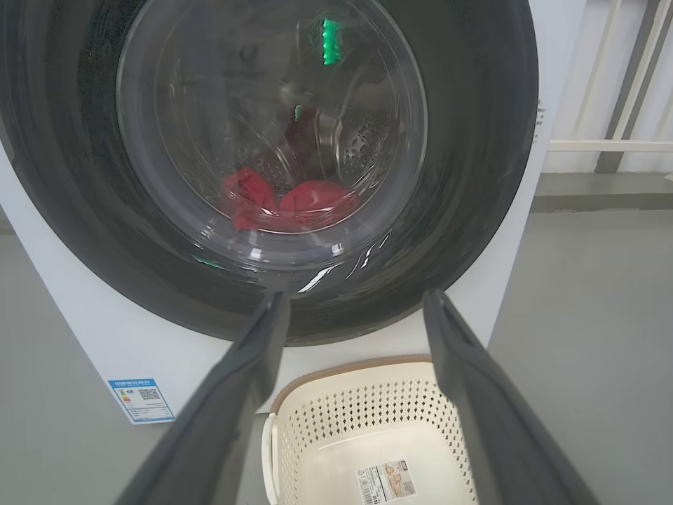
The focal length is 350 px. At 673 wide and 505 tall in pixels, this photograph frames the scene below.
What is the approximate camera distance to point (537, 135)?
1.186 ft

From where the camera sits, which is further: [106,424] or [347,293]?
[106,424]

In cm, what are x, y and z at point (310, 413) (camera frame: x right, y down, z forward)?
(-3.9, 24.8, 53.2)

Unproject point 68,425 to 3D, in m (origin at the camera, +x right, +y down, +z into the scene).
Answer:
(-0.469, 0.303, 0.608)

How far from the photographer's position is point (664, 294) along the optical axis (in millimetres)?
835

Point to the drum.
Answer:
[355,146]

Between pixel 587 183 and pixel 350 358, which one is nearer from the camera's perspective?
pixel 350 358

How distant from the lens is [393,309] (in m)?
0.419

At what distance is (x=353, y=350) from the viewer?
52.5 cm

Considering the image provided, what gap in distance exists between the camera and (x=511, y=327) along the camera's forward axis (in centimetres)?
76.7

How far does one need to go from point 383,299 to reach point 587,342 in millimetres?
597

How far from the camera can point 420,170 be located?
1.209 ft

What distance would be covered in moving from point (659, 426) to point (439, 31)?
0.736 meters

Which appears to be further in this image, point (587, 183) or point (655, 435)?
point (587, 183)

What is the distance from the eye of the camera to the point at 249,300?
0.416 m

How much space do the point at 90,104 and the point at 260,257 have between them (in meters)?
0.234

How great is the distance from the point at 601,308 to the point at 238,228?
874 millimetres

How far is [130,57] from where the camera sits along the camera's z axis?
314 millimetres
